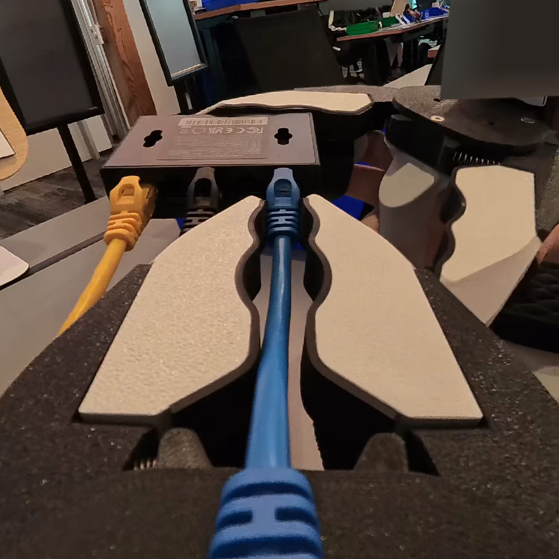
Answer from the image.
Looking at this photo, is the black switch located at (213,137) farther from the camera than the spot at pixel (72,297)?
Nope
